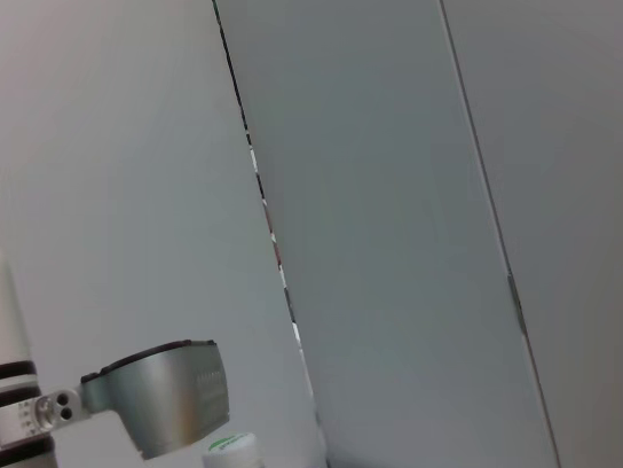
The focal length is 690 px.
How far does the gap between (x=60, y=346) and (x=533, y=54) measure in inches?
22.15

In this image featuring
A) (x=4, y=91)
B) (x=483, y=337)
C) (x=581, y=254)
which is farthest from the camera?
(x=4, y=91)

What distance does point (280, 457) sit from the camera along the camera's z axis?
0.871m

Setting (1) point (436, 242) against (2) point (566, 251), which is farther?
(1) point (436, 242)

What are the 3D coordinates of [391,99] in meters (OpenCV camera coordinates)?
(0.073, -0.124, 0.633)

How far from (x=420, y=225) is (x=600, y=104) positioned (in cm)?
21.9

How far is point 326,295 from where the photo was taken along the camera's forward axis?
0.815m

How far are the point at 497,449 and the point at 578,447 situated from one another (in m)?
0.093

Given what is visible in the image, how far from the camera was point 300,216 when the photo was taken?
828 mm

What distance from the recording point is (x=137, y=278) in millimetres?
806

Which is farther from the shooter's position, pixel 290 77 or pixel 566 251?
pixel 290 77

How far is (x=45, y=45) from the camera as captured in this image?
78.7cm

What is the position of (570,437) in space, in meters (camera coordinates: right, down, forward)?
(0.199, 0.156, 0.536)

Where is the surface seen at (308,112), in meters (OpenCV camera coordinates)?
(-0.003, -0.133, 0.761)

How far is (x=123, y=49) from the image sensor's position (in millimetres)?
829

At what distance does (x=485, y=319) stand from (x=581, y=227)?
13.7 cm

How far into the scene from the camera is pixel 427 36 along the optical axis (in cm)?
57.5

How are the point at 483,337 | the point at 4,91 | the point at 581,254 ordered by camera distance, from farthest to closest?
the point at 4,91
the point at 483,337
the point at 581,254

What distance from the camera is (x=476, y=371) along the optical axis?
0.612 meters

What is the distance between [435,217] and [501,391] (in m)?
0.159

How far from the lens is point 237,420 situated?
84.7cm

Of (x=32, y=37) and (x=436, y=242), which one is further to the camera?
(x=32, y=37)

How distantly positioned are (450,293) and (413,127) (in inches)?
5.95
